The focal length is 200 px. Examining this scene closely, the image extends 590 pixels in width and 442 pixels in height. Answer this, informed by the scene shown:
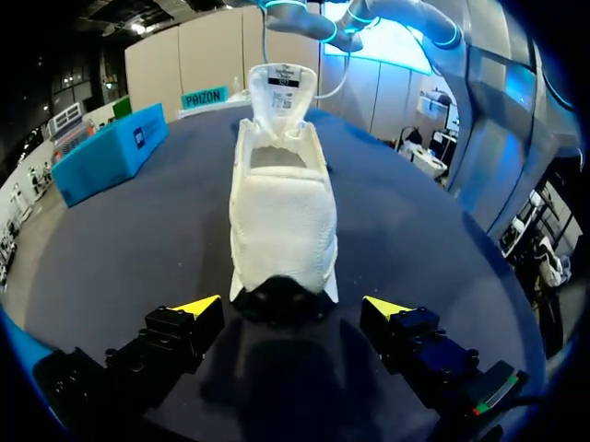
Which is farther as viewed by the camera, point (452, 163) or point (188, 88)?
point (188, 88)

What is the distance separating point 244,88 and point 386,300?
2200mm

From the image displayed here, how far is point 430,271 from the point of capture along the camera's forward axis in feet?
0.59

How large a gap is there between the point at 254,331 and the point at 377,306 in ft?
0.34

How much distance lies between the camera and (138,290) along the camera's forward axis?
155 mm

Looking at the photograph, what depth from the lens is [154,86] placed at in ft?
4.67

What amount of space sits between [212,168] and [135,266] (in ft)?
0.76

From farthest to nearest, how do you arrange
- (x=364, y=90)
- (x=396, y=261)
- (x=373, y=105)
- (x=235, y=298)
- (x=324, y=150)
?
1. (x=373, y=105)
2. (x=364, y=90)
3. (x=324, y=150)
4. (x=396, y=261)
5. (x=235, y=298)

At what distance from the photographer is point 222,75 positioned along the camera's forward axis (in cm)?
155.5

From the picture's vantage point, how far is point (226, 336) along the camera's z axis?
0.446ft

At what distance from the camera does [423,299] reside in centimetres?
15.6

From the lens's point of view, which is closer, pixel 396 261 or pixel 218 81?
pixel 396 261

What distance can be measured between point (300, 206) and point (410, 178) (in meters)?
0.34

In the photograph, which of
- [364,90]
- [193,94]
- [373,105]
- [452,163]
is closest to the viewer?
[452,163]

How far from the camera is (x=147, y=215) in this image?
0.24m

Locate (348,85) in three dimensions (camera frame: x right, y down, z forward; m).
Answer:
(0.621, -1.605, 1.741)

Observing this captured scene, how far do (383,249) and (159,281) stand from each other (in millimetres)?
252

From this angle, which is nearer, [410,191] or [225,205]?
[225,205]

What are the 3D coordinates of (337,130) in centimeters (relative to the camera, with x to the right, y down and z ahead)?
(12.9, -27.8, 51.1)

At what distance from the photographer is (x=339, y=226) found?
0.752 feet

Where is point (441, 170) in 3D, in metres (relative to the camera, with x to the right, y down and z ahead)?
(1.687, -0.626, 1.696)

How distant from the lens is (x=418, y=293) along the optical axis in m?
0.16

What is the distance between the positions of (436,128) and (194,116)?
2844mm
